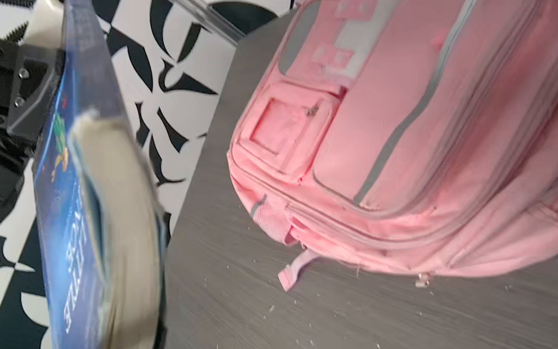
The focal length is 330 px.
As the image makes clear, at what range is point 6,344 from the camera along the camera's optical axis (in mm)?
596

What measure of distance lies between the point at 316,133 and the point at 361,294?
0.177 m

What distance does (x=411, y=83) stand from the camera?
32.6cm

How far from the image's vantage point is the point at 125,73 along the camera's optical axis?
734mm

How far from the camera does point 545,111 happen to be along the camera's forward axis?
25.4 cm

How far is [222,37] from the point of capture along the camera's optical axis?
34.69 inches

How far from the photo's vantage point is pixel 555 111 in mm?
254

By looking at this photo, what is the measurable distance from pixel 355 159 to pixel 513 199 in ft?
0.429

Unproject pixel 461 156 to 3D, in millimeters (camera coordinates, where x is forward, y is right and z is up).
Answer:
(278, 133, 11)

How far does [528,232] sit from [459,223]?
37 mm

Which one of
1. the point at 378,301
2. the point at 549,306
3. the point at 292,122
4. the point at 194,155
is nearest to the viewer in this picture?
the point at 549,306

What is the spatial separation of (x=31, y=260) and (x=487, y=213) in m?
0.784

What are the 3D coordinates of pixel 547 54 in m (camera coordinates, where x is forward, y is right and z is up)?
(0.265, 0.177, 0.075)

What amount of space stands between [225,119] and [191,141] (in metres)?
0.137

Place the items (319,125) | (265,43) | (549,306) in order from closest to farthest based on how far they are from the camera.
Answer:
(549,306), (319,125), (265,43)

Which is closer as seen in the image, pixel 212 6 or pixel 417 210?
pixel 417 210

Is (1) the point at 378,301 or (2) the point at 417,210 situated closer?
(2) the point at 417,210

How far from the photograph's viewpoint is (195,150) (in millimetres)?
855

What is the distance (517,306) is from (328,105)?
25.1 centimetres

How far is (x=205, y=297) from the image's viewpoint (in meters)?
0.561

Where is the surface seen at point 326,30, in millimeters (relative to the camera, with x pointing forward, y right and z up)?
(473, 57, 181)

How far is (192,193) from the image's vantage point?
76.1cm

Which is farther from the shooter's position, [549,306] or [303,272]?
[303,272]
